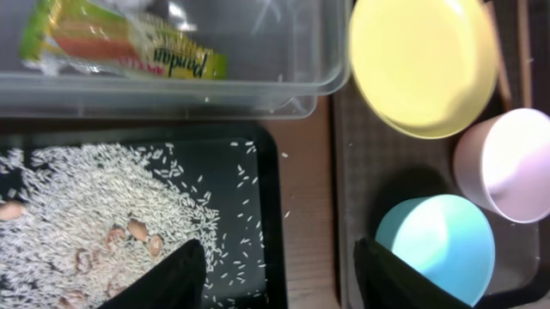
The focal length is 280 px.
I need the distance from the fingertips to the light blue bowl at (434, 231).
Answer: Approx. 28 cm.
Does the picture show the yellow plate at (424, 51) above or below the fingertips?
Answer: Above.
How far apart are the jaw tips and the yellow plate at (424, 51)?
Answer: Approx. 31 cm.
